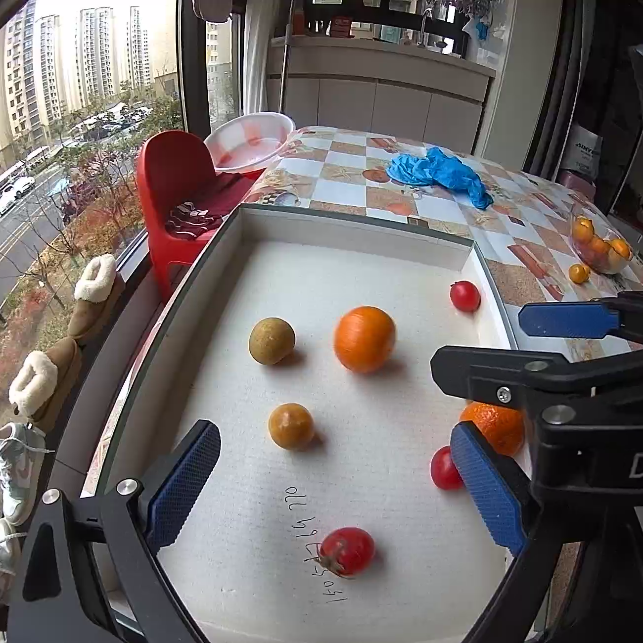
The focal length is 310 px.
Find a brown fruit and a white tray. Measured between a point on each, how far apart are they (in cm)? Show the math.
Brown fruit: pixel (271, 341), depth ~ 16.1 cm
White tray: pixel (351, 229), depth ~ 24.2 cm
Offset across the image ~ 10.3 cm
Depth offset = 24.2 - 16.1 = 8.1 cm
Total distance = sqrt(offset across the image**2 + depth offset**2) = sqrt(10.3**2 + 8.1**2) = 13.1 cm
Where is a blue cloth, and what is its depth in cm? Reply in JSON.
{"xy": [440, 170], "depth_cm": 37.6}
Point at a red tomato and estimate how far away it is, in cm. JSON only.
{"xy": [346, 549], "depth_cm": 10.0}
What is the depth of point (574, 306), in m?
0.117
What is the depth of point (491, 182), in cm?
44.8
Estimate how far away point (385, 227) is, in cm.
23.9
